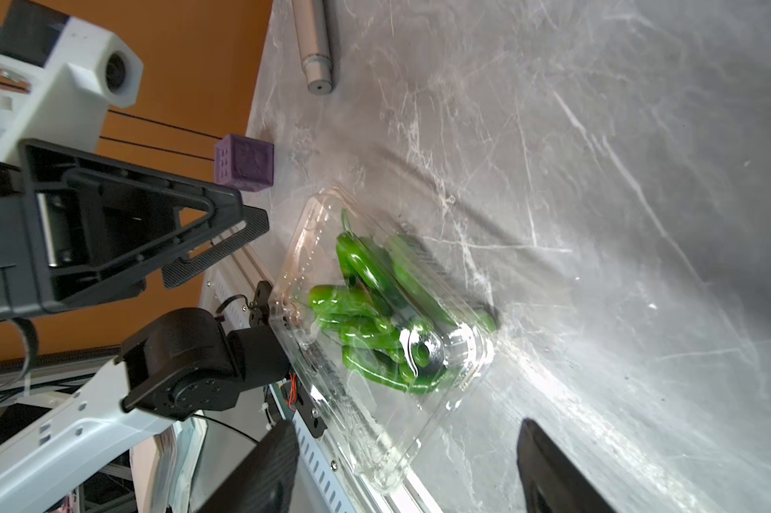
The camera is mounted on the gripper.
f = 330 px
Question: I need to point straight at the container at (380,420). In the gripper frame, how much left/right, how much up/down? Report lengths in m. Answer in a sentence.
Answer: It's 0.023 metres left and 0.170 metres down in the gripper's frame.

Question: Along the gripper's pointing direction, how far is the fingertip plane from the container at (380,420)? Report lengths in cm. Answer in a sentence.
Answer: Along where the gripper points, the separation between its tips and the container at (380,420) is 13.6 centimetres.

